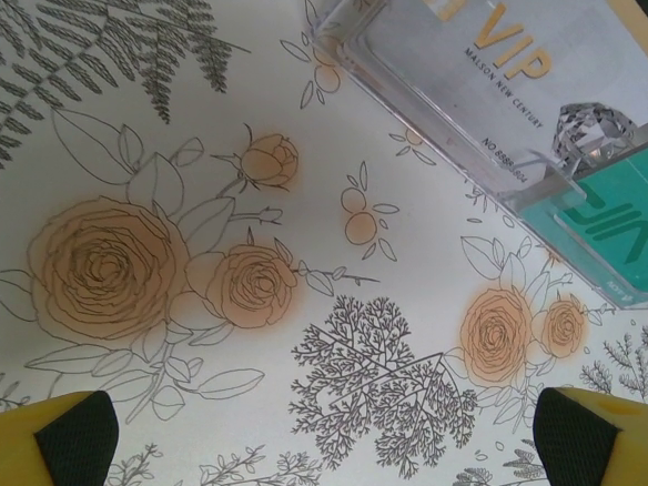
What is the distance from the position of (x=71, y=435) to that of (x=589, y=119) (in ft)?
0.56

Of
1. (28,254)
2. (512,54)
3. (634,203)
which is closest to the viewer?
(28,254)

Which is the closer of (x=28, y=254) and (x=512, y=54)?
(x=28, y=254)

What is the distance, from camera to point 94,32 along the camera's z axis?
11.7 centimetres

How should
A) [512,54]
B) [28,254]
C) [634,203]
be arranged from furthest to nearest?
[634,203] > [512,54] > [28,254]

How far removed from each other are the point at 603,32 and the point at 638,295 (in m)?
0.13

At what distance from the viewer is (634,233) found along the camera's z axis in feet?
0.58

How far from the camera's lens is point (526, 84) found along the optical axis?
14.1 cm

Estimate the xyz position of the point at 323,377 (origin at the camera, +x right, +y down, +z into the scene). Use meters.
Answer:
(0.000, 0.045, 0.145)

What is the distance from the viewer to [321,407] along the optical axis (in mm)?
144

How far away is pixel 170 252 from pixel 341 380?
0.233 ft

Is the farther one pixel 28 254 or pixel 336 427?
pixel 336 427

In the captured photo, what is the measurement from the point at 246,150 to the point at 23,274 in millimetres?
70

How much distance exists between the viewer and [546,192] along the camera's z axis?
174 mm

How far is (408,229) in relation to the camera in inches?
6.31

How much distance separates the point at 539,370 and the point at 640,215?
0.247 ft

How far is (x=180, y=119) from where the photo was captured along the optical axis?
0.413ft

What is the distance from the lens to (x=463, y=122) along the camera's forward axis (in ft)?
0.52

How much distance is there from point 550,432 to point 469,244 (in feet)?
0.31

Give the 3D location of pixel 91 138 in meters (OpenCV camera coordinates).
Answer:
(-0.063, -0.028, 0.116)

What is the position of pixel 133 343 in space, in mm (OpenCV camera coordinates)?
(-54, 28, 120)

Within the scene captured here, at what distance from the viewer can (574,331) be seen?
0.20 m

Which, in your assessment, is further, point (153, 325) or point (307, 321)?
point (307, 321)
